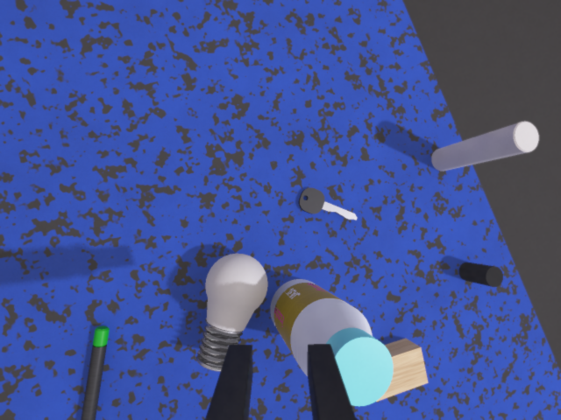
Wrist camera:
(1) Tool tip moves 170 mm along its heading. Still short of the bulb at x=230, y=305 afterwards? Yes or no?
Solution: No.
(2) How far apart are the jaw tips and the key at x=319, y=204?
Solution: 146 mm.
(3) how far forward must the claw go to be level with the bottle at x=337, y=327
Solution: 36 mm.
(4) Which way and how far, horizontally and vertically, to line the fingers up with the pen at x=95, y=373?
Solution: Left 120 mm, down 71 mm.
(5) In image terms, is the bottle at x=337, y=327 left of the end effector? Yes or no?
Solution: No.
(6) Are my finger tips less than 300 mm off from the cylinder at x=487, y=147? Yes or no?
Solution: Yes.
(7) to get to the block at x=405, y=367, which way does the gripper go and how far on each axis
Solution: Right 96 mm, down 93 mm, forward 102 mm.
